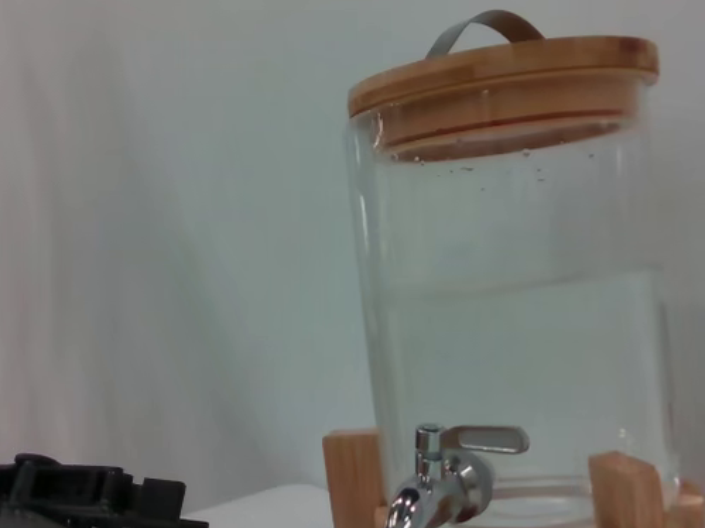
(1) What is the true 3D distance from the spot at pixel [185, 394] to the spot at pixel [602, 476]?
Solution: roughly 74cm
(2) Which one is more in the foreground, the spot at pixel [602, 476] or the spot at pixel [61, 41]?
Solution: That would be the spot at pixel [602, 476].
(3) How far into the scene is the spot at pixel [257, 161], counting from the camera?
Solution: The camera is 86cm from the spot at pixel [257, 161].
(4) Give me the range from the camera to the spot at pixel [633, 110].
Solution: Somewhere near 39cm.
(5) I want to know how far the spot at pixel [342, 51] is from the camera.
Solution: It's about 75cm away.
